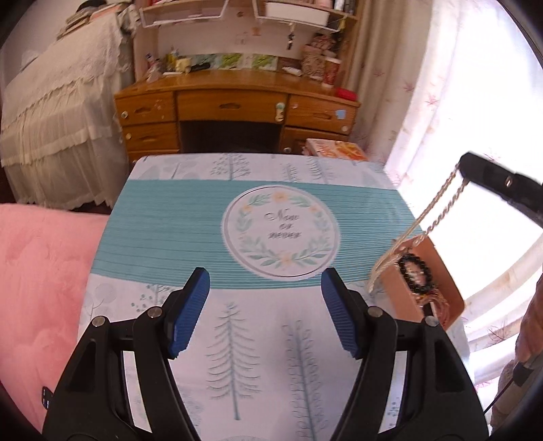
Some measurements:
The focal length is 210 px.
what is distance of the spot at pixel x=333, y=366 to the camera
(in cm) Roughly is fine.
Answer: Roughly 20cm
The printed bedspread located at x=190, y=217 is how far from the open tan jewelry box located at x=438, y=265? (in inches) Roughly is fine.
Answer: Roughly 18in
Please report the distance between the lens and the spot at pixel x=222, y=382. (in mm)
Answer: Roughly 183mm
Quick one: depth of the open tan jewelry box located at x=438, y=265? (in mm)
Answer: Roughly 282mm
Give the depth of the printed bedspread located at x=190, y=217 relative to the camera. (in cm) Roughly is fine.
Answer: Roughly 35cm
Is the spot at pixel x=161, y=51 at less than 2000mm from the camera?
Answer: Yes
